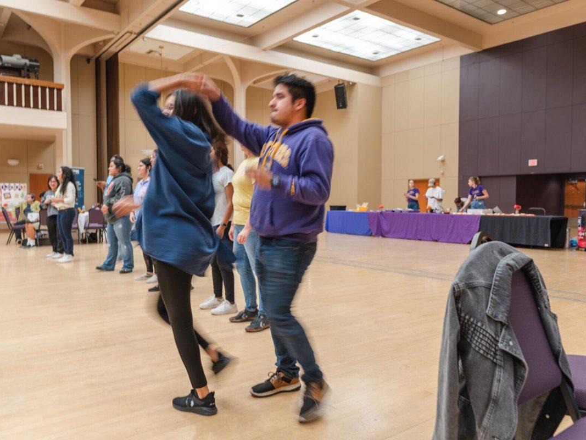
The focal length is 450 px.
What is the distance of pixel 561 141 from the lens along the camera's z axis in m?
12.6

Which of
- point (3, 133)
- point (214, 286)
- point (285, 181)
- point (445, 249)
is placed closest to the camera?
point (285, 181)

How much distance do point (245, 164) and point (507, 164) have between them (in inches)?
517

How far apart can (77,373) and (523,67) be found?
47.8ft

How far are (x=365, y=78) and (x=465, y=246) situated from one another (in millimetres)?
9428

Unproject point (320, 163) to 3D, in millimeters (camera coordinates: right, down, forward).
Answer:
(109, -225, 1771)

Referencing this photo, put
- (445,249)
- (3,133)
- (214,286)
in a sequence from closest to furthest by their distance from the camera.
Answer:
1. (214,286)
2. (445,249)
3. (3,133)

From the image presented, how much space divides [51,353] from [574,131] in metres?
13.7

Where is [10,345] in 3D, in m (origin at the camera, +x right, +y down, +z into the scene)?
(-1.81, 0.81, 2.87)

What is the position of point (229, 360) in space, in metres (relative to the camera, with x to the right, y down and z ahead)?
(-0.31, 0.69, 2.20)

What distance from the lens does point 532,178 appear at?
1405 centimetres

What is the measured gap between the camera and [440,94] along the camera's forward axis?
1548 cm

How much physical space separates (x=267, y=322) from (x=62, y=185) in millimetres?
4676

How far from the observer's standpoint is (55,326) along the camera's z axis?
10.8ft

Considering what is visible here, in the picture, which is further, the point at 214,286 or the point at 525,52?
the point at 525,52

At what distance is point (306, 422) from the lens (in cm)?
186

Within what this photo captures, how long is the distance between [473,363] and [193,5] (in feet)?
42.0

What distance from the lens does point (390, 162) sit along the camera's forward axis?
17.3 metres

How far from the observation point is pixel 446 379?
105 cm

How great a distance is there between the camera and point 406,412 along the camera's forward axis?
196cm

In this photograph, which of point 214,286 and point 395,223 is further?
point 395,223

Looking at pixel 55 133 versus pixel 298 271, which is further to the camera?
pixel 55 133

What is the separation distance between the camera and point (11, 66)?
500 inches
